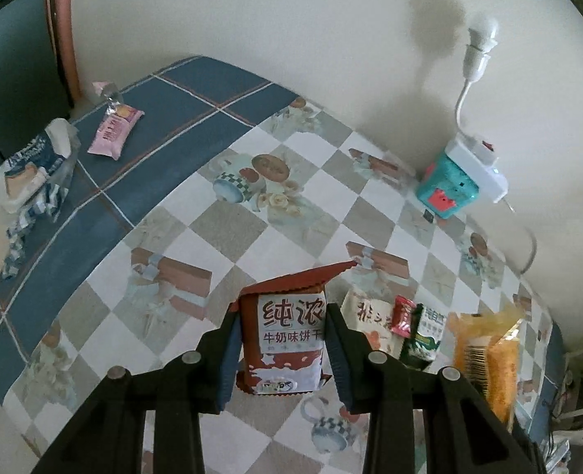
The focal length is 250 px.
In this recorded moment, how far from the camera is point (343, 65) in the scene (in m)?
0.35

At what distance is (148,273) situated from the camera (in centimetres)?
22.6

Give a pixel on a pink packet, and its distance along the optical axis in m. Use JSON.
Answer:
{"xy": [115, 131], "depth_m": 0.260}

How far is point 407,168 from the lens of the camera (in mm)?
410

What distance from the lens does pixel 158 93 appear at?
35.5cm

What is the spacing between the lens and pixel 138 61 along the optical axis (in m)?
0.54

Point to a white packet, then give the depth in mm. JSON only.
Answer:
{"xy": [369, 321], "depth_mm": 242}

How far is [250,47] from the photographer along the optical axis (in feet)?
1.30

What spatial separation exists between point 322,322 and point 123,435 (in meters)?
0.09

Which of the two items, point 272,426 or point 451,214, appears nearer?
point 272,426

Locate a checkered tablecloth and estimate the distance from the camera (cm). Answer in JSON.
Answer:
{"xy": [240, 226], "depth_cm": 27.7}

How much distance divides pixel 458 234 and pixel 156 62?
834 millimetres

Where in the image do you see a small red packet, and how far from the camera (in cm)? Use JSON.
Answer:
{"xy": [402, 315], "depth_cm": 24.8}

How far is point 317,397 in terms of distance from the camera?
0.21 m

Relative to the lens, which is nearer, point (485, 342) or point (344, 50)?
point (485, 342)

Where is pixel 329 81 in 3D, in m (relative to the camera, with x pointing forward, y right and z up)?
(0.385, 0.070, 0.273)

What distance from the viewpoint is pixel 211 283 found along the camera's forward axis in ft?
0.79

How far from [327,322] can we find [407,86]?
1.266 feet

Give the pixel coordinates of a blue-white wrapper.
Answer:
[30,176]

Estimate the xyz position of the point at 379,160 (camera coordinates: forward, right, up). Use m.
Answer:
(0.396, 0.148, 0.129)

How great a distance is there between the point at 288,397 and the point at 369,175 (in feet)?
1.05

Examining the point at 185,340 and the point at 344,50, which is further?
the point at 344,50
